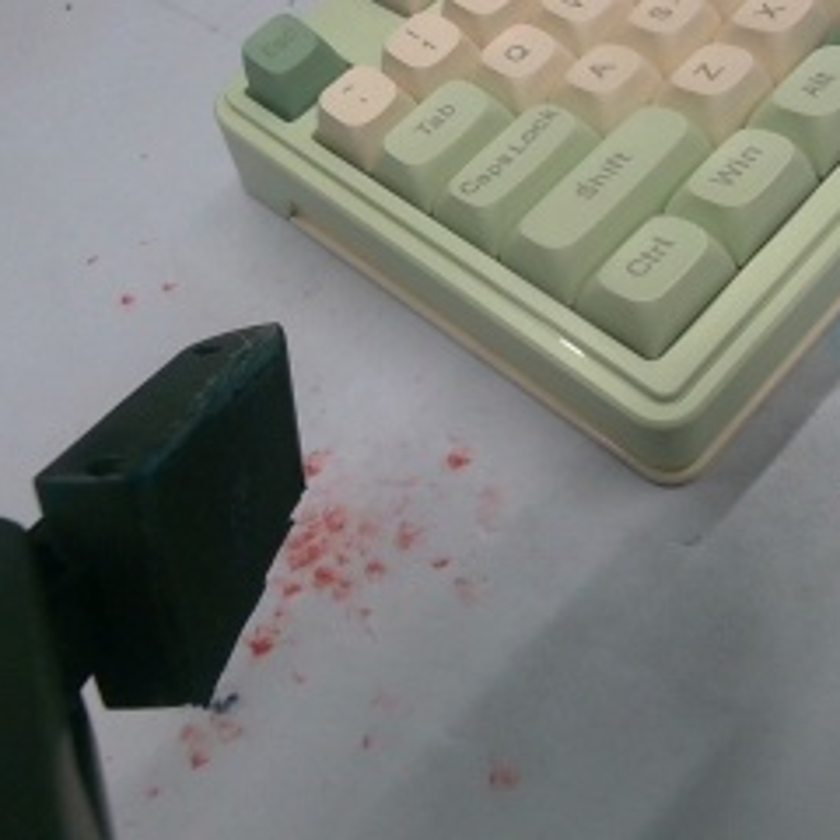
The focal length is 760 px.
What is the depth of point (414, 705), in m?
0.129
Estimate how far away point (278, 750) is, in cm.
13.1
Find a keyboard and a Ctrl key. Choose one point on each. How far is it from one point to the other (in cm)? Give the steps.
Keyboard: pixel (624, 180), depth ≈ 13.3 cm
Ctrl key: pixel (652, 288), depth ≈ 12.2 cm
Difference across the image ≈ 2.1 cm
Depth difference = 13.3 - 12.2 = 1.1 cm
Distance = √(difference across the image² + depth difference²) = √(2.1² + 1.1²) = 2.4 cm
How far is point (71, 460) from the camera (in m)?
0.070
